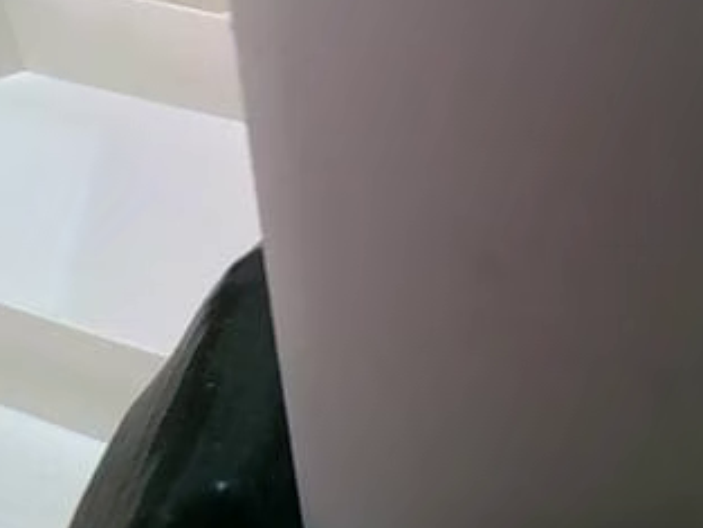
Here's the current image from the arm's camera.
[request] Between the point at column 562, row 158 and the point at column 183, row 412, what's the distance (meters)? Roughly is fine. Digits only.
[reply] 0.03
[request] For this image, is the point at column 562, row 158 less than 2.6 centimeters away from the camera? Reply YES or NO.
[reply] NO
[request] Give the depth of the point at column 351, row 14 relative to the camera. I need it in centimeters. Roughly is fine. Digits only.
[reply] 5
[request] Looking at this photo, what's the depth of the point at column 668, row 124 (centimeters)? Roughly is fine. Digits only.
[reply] 5
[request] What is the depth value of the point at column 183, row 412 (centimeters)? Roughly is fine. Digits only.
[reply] 7
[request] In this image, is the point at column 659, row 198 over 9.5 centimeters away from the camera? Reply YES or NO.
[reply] NO
